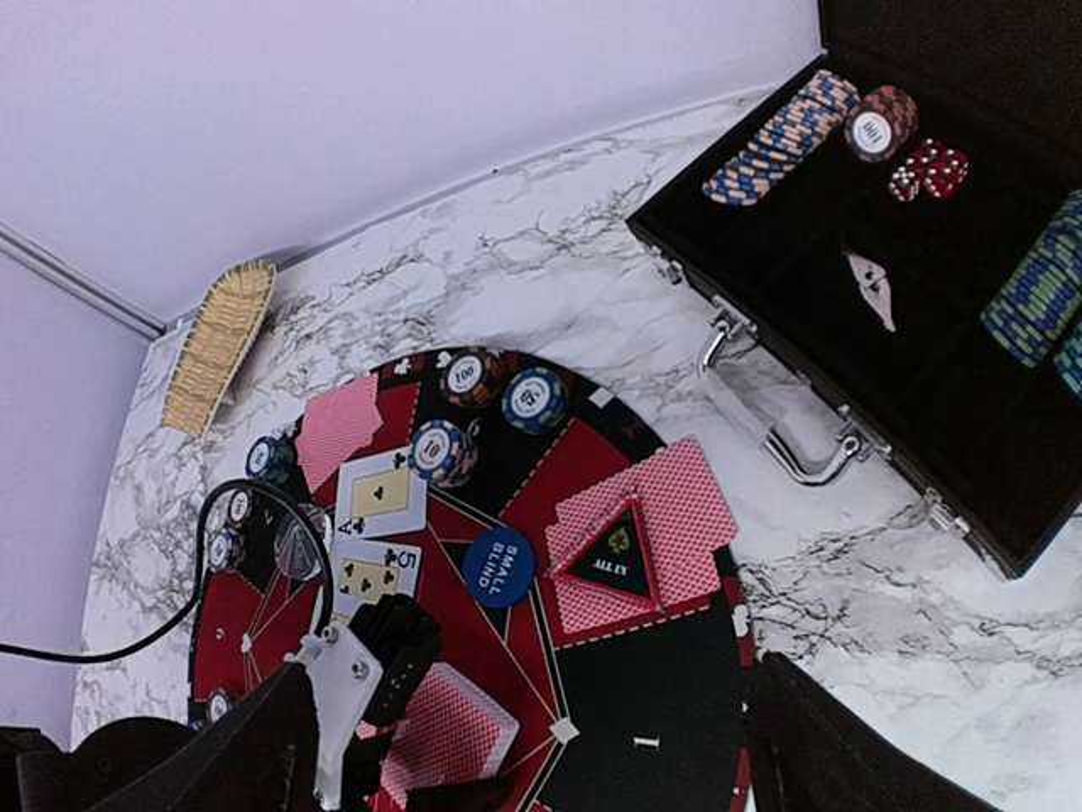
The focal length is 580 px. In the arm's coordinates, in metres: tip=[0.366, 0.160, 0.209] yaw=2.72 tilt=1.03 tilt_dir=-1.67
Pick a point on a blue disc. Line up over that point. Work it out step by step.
Blue disc: at (501, 562)
Going straight down, the gripper lands at: (726, 679)
Error right in the image ≈ -0.122 m
Error up in the image ≈ 0.076 m
Image right, in the arm's axes = (cos(yaw), sin(yaw)) = (cos(2.72), sin(2.72)) = (-0.912, 0.409)
Image up, in the arm's axes = (-sin(yaw), cos(yaw)) = (-0.409, -0.912)
Move = error right · image right + error up · image up = -0.122 · (-0.912, 0.409) + 0.076 · (-0.409, -0.912) = (0.080, -0.119) m
Goal = tip + move = (0.366, 0.160) + (0.080, -0.119) = (0.446, 0.041) m
Length of the move = √(0.080² + (-0.119)²) = 0.143 m
Lined up to begin with (within 0.02 m)? 0.143 ≥ 0.02, so no
